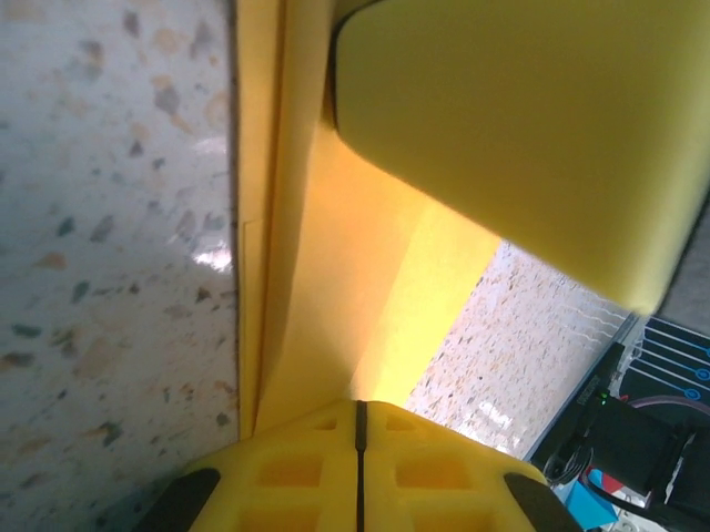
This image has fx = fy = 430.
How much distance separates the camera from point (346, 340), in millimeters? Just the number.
80
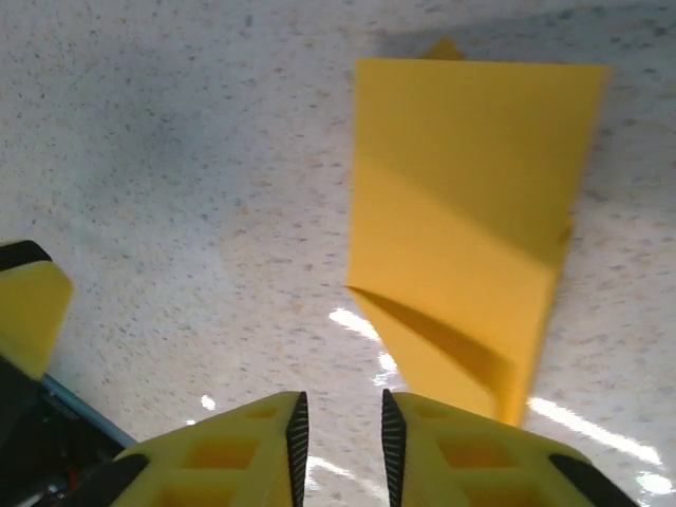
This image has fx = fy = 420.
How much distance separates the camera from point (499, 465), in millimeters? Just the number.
68
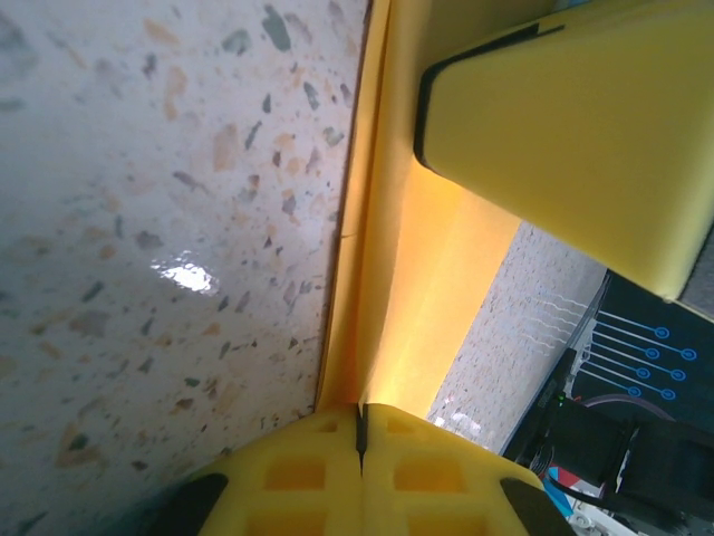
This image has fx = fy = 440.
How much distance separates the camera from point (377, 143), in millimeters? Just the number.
71
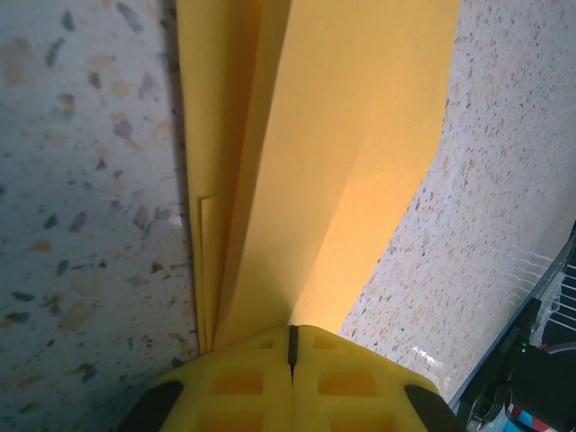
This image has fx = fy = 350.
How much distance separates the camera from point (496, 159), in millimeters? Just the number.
170
